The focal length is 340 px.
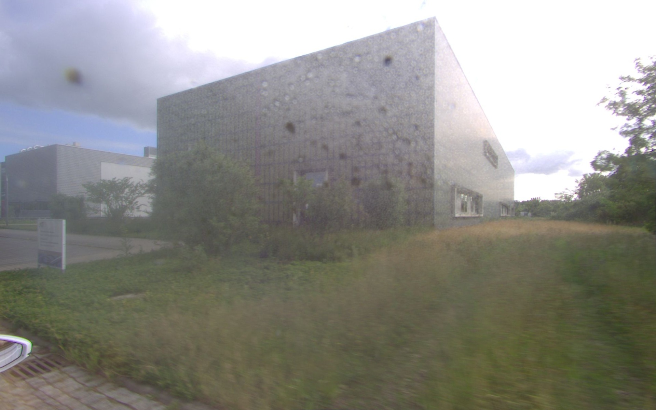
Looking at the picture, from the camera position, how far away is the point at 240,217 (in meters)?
9.23

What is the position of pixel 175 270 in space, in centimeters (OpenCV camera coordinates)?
(-324, 121, 711)

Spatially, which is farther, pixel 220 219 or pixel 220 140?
pixel 220 140

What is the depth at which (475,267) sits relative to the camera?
25.8 ft

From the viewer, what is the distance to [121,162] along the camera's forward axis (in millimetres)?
44530

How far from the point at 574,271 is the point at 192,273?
8.55 metres

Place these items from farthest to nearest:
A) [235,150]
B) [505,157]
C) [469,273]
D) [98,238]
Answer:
[505,157] → [235,150] → [98,238] → [469,273]

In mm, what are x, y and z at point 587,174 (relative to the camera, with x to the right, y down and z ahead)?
(45954, -6271, 59442)

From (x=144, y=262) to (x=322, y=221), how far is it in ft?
15.2

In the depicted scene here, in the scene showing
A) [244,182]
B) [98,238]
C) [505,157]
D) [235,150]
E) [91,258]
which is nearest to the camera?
[244,182]

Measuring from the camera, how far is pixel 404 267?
673 cm

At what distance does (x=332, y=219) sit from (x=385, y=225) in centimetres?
525

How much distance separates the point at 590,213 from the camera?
1709 inches

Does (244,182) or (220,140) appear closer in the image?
(244,182)

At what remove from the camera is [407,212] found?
16705 millimetres

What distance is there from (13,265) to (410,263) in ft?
34.1

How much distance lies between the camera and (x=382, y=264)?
263 inches

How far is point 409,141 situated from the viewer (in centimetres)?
1668

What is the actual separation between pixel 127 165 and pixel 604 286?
51271 mm

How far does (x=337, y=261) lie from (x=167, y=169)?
17.1ft

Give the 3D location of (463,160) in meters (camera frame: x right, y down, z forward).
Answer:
(8.94, -3.26, 22.23)

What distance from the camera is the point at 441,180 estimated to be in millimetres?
17179

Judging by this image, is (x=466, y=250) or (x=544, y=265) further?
(x=466, y=250)
